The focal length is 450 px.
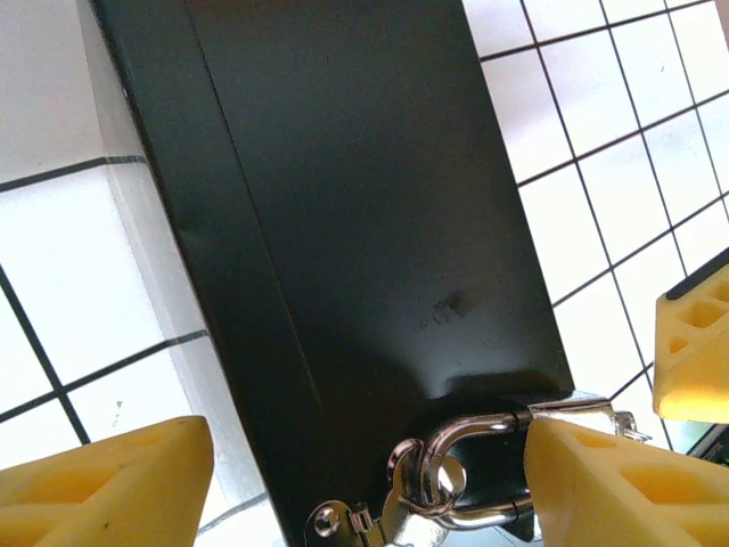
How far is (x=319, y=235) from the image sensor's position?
0.293 ft

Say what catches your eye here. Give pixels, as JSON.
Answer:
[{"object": "padlock", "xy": [467, 423]}]

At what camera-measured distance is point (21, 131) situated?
21.6cm

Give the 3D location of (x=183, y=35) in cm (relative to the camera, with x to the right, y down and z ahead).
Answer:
(-3.2, -4.3, 8.0)

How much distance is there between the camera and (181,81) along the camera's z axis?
79 mm

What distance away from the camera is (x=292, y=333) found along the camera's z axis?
85 mm

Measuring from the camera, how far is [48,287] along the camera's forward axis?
21.7 cm

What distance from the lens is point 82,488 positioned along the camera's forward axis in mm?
71

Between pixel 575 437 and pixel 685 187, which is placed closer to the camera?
pixel 575 437

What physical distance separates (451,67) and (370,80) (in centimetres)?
2.3

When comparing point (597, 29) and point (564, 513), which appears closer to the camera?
point (564, 513)

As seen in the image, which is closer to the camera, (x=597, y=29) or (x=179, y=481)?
(x=179, y=481)

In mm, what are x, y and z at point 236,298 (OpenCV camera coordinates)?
(-23, 4, 81)

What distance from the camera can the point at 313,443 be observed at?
0.085 meters

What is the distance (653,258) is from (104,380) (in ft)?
1.489

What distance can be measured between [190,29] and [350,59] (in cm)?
3.2

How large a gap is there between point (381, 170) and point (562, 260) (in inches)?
12.39

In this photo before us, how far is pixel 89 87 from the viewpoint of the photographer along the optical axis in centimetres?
22.9
